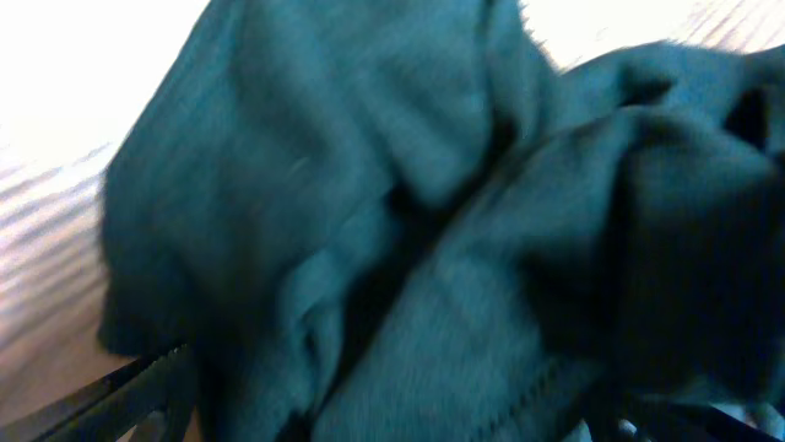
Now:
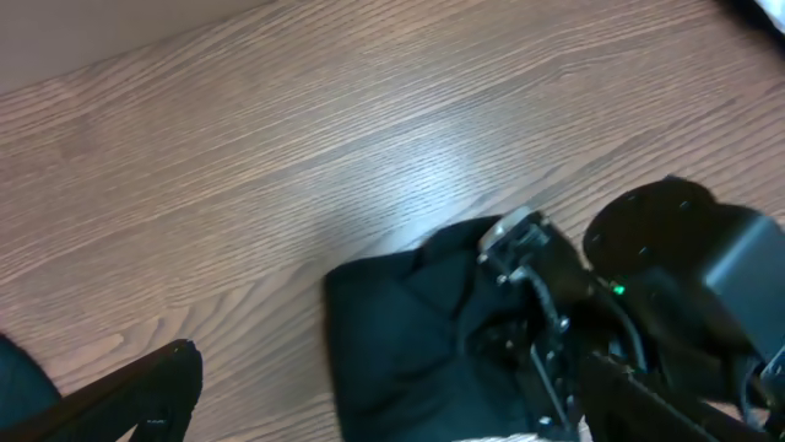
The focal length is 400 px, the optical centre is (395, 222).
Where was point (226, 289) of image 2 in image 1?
out of view
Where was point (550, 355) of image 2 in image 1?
out of view
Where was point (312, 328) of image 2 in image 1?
out of view
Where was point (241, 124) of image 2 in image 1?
out of view
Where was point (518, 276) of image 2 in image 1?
out of view
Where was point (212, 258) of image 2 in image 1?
out of view
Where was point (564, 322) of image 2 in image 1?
out of view
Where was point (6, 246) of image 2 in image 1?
out of view
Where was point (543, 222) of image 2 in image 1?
out of view
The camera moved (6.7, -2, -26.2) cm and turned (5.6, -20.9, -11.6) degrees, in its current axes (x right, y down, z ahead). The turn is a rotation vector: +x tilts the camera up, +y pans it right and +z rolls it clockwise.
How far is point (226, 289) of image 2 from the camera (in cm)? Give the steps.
In image 1: out of view, so can't triangulate
Depth ≈ 37.1 cm
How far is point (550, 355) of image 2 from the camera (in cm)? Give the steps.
In image 1: out of view, so can't triangulate
Depth ≈ 24.3 cm
